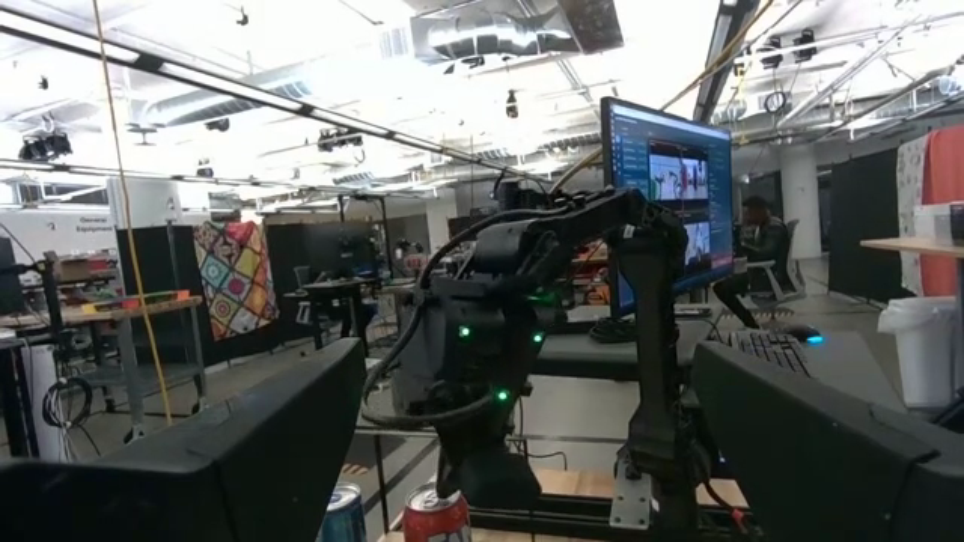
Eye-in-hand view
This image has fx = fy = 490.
(1) Operator check: the blue can left or right of TCP?
[A] right
[B] left
Solution: B
(2) If the gripper moves 200 millimetres in the direction it points, is it still short of the blue can, or not?
[A] Yes
[B] No
Solution: A
